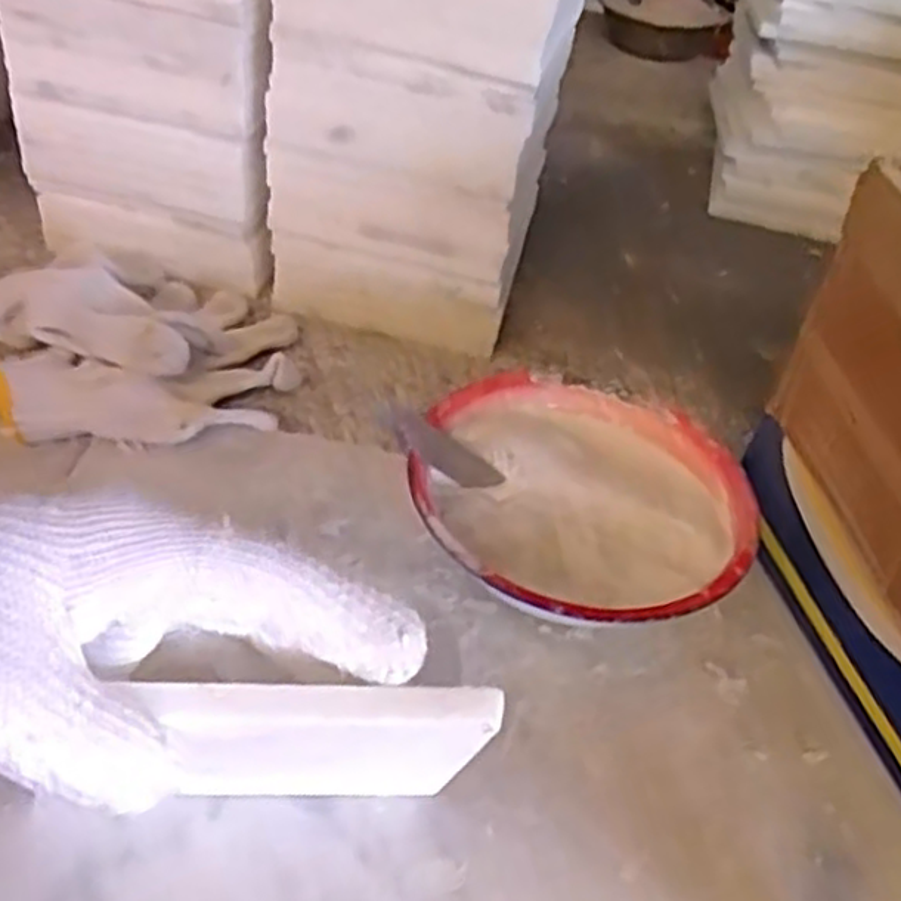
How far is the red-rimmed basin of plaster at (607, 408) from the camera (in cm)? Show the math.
Endpoints: (406, 454), (758, 547)
Actual size ≈ 18.3 cm
Apparent size = √((758 − 406)² + (547 − 454)²) = 364 px
Focal length ≈ 960 px
Distance from the camera = focal length × actual size / apparent size = 960 × 18.3 / 364 = 48.3 cm
